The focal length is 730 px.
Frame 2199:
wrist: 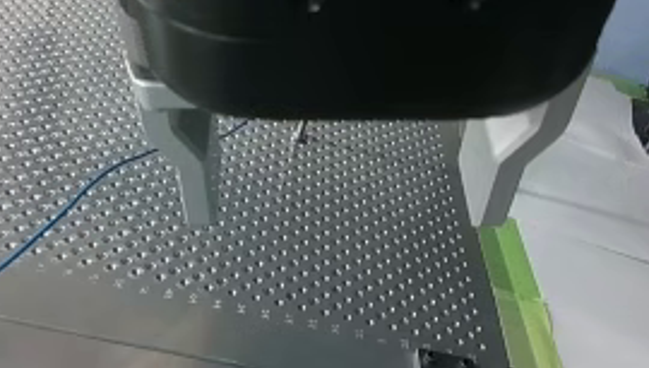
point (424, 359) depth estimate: 59.8 cm
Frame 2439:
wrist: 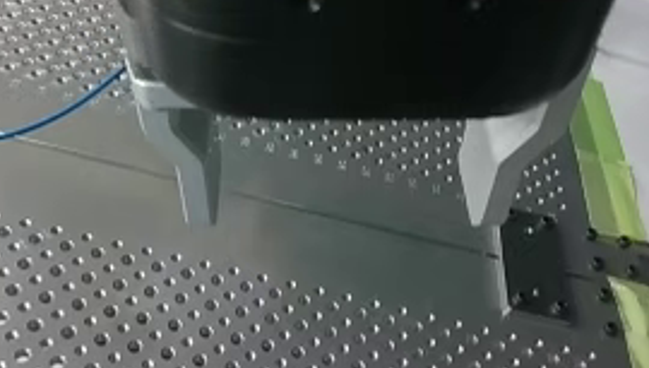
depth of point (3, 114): 52.1 cm
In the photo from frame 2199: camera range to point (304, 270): 64.2 cm
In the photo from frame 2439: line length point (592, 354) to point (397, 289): 14.6 cm
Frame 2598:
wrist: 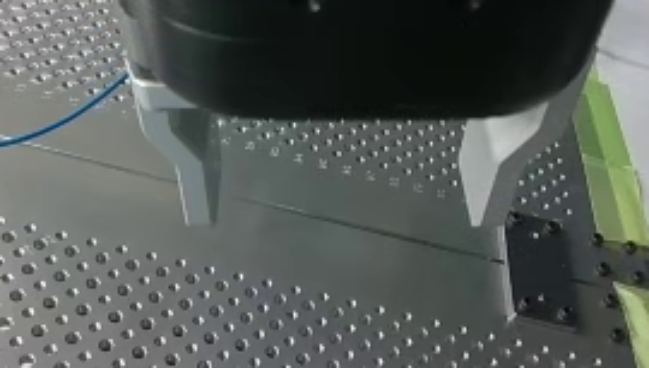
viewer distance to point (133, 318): 44.7 cm
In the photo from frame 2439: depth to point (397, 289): 51.9 cm
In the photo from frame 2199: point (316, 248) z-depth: 66.9 cm
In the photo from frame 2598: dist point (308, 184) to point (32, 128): 20.8 cm
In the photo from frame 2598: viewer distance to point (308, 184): 56.1 cm
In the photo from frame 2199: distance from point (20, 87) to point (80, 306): 29.1 cm
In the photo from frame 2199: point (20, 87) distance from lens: 72.4 cm
